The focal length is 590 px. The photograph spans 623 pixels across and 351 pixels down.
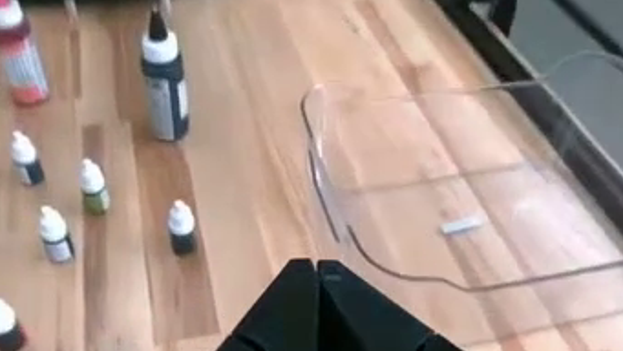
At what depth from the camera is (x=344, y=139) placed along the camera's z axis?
530mm

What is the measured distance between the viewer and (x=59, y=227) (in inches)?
15.64

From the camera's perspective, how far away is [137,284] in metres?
0.407

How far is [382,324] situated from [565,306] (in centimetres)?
39.1

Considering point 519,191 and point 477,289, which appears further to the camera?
point 519,191

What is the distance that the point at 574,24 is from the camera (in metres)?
2.364

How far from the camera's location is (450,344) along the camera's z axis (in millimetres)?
74

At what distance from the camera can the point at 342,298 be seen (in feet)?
0.286

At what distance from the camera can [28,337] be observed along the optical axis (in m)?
0.371

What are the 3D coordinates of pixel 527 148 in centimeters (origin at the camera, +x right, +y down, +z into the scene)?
(18.8, -2.3, 53.7)

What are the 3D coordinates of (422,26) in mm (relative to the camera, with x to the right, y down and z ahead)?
(122, -165, 671)

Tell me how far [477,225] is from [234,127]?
22.3cm

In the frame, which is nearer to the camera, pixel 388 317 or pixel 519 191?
pixel 388 317

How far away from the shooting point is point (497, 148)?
53.5 centimetres

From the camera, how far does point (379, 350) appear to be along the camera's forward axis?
0.071 m

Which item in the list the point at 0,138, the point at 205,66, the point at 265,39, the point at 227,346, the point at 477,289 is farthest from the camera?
the point at 265,39

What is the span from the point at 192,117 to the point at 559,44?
2045mm

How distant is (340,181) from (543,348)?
0.192 meters

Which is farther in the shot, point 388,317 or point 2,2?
point 2,2

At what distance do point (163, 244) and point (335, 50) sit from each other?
0.974 feet

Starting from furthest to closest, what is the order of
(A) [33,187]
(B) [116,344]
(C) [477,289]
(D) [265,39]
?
(D) [265,39] > (A) [33,187] > (C) [477,289] > (B) [116,344]

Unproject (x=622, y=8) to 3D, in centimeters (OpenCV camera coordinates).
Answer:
(124.0, -67.2, 247.7)

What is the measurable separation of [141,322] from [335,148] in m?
0.224
